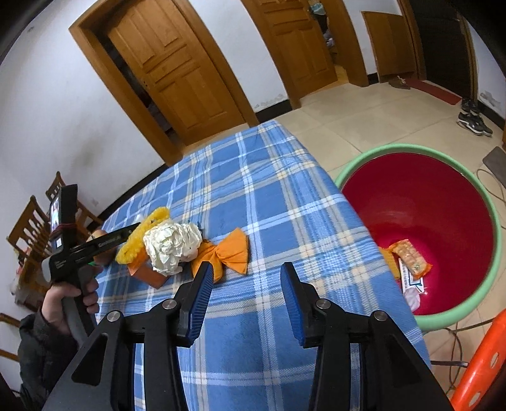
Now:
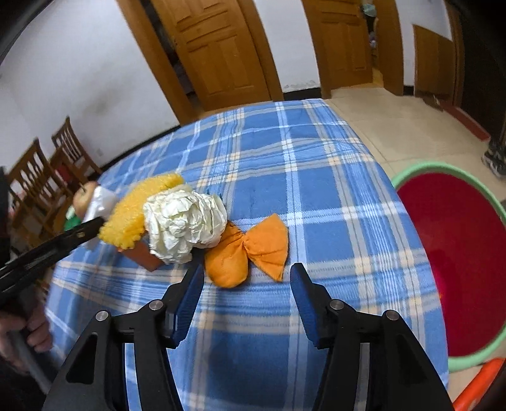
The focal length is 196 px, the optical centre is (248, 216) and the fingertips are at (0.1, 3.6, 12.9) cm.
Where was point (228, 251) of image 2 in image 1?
[205, 259]
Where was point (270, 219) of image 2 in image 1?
[234, 232]
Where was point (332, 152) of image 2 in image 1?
[280, 168]
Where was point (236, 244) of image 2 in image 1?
[210, 254]
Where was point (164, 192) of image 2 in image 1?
[155, 227]
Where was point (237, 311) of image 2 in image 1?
[218, 301]
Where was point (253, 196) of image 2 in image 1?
[222, 218]
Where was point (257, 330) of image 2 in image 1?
[233, 312]
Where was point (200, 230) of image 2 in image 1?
[182, 247]
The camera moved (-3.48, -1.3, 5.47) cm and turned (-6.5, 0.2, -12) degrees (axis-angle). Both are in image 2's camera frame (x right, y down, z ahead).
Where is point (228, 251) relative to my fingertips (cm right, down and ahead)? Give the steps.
Same point in image 1: (205, 259)
Lens distortion: too large to triangulate
Depth ≈ 13.2 cm
Right of the camera = (x − centre x) × depth / focal length = (228 − 248) × 13.2 / 196 = -1.3 cm
Down from the camera = (y − centre y) × depth / focal length = (251 − 216) × 13.2 / 196 = 2.4 cm
From the fingertips = (right, down, depth) − fingertips = (-1.3, 2.4, 13.2) − (0.1, 3.6, 12.9) = (-1.4, -1.2, 0.3) cm
Between the fingers? maybe
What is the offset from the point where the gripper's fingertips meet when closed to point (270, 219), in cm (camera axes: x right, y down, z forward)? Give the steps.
Same point in image 1: (234, 232)
Lens distortion: small
Corrected for the turn = (234, 232) rotated by (6.5, -0.2, 12) degrees = (233, 207)
Shift in x = 233 − 270 = -37 px
Pixels from centre = 233 − 248 = -15 px
Depth = (focal length × move right − pixels from centre × move ahead) / shift = (196 × (-3.48) − (-15) × 5.47) / (-37) = (-682.08 − (-82.05)) / (-37) = -600.03 / (-37) = 16.2 cm
Right of the camera = (x − centre x) × depth / focal length = (270 − 248) × 16.2 / 196 = 1.8 cm
Down from the camera = (y − centre y) × depth / focal length = (219 − 216) × 16.2 / 196 = 0.2 cm
From the fingertips = (right, down, depth) − fingertips = (1.8, 0.2, 16.2) − (0.1, 3.6, 12.9) = (1.7, -3.4, 3.3) cm
Between the fingers? no
